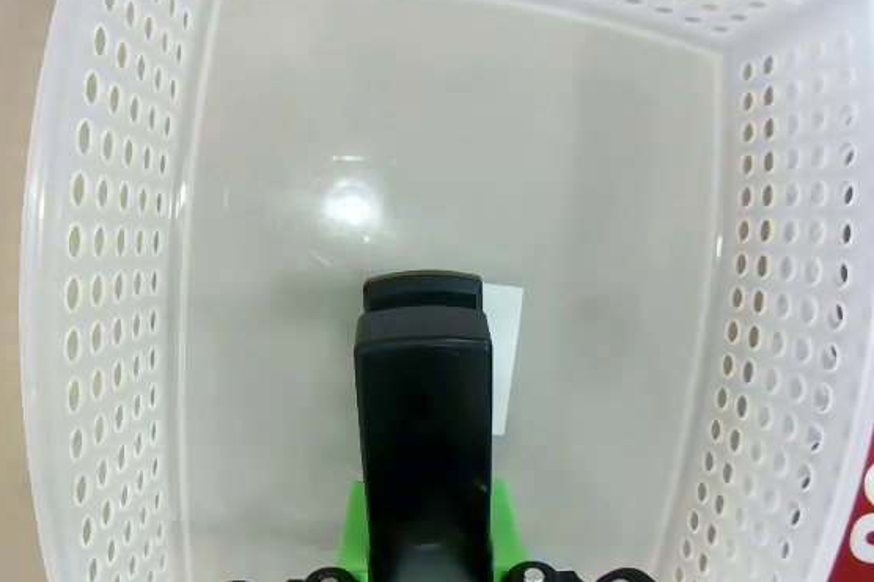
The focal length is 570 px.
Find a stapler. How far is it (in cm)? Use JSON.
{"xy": [422, 423], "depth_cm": 10.7}
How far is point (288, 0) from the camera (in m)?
0.16
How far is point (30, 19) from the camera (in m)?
0.15
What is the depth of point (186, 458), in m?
0.18
